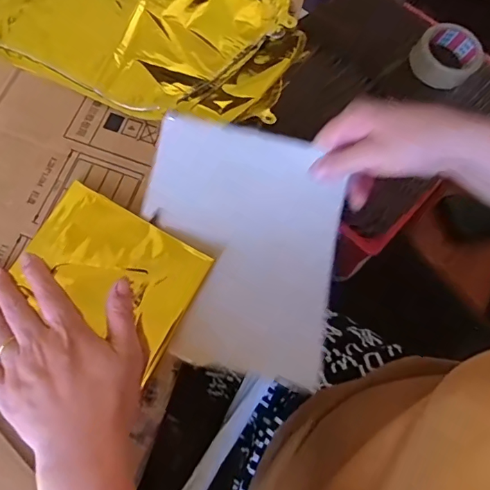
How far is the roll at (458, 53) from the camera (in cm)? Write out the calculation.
Endpoints: (470, 31), (420, 81)
Real size ≈ 11.7 cm
Size in pixels = sqrt((470 - 420)^2 + (81 - 31)^2) = 71 px
Focal length ≈ 470 px
Depth = focal length * real size / size in pixels = 470 * 11.7 / 71 = 77.5 cm
